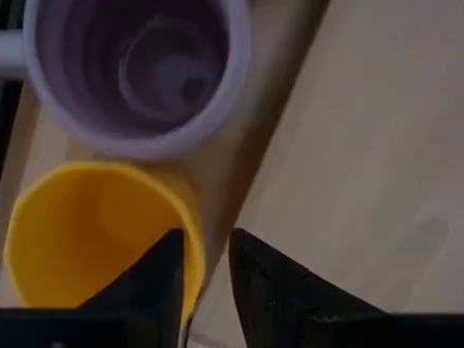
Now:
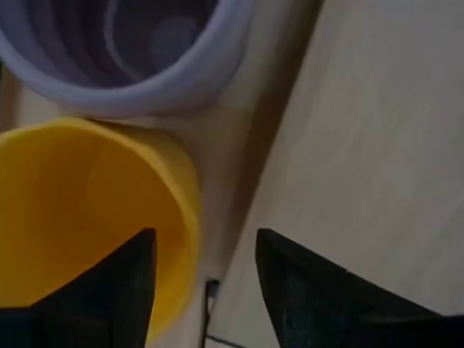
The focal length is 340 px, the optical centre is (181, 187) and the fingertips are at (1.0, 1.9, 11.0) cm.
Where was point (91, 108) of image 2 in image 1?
[113, 153]
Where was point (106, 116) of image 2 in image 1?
[121, 157]
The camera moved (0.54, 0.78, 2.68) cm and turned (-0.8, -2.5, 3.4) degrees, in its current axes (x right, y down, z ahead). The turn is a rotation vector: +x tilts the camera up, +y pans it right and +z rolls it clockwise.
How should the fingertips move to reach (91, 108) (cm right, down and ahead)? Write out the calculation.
Same point in image 1: (113, 153)
Lens distortion: small
Corrected for the turn = (113, 153) rotated by (0.8, 2.5, -3.4) degrees = (126, 152)
Shift in y = 152 − 108 = 44 px
Pixels from centre = 152 − 187 = -35 px
Depth = (focal length × move down − pixels from centre × move ahead) ÷ shift = (340 × 0.78 − (-35) × 2.68) ÷ 44 = (265.2 − (-93.8)) ÷ 44 = 359 ÷ 44 = 8.2 cm
Right of the camera = (x − centre x) × depth ÷ focal length = (91 − 181) × 8.2 ÷ 340 = -2.2 cm
Down from the camera = (y − centre y) × depth ÷ focal length = (108 − 187) × 8.2 ÷ 340 = -1.9 cm
Offset = (right, down, depth) − fingertips = (-2.2, -1.9, 8.2) − (1.0, 1.9, 11.0) = (-3.2, -3.8, -2.8) cm
Between the fingers? no
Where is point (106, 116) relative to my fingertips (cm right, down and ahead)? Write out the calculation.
Same point in image 1: (121, 157)
Lens distortion: small
Corrected for the turn = (121, 157) rotated by (0.8, 2.5, -3.4) degrees = (134, 156)
Shift in y = 156 − 116 = 40 px
Pixels from centre = 156 − 187 = -31 px
Depth = (focal length × move down − pixels from centre × move ahead) ÷ shift = (340 × 0.78 − (-31) × 2.68) ÷ 40 = (265.2 − (-83.08)) ÷ 40 = 348.28 ÷ 40 = 8.7 cm
Right of the camera = (x − centre x) × depth ÷ focal length = (106 − 181) × 8.7 ÷ 340 = -1.9 cm
Down from the camera = (y − centre y) × depth ÷ focal length = (116 − 187) × 8.7 ÷ 340 = -1.8 cm
Offset = (right, down, depth) − fingertips = (-1.9, -1.8, 8.7) − (1.0, 1.9, 11.0) = (-2.9, -3.7, -2.3) cm
Between the fingers? no
